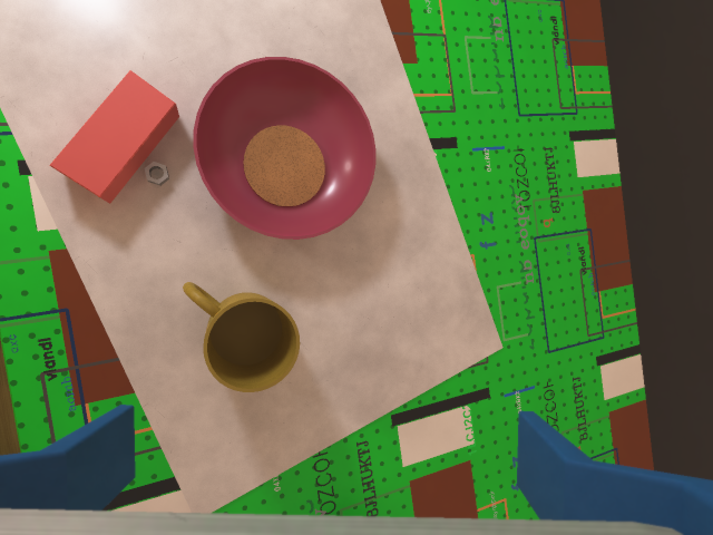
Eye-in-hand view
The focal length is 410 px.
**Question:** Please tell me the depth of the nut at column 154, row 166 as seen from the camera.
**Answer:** Estimated at 39.5 centimeters.

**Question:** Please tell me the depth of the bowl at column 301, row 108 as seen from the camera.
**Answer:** Estimated at 44.0 centimeters.

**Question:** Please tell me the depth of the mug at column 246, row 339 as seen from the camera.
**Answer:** Estimated at 42.6 centimeters.

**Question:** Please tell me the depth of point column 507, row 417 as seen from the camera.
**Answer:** Estimated at 53.5 centimeters.

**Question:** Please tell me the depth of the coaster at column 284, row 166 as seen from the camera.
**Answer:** Estimated at 43.3 centimeters.

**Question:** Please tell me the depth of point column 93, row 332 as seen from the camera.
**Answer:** Estimated at 38.7 centimeters.

